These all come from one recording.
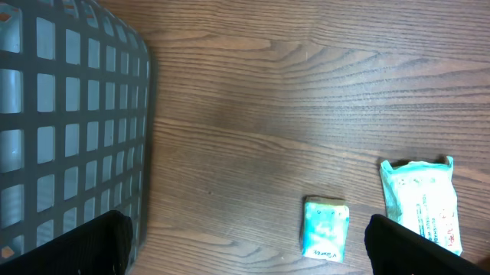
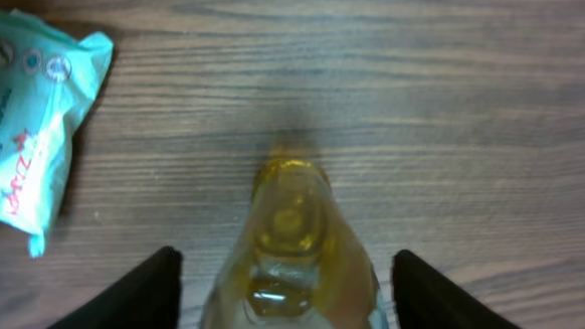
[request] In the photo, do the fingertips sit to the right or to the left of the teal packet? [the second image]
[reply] right
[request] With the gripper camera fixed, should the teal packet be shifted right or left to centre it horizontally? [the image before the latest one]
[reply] left
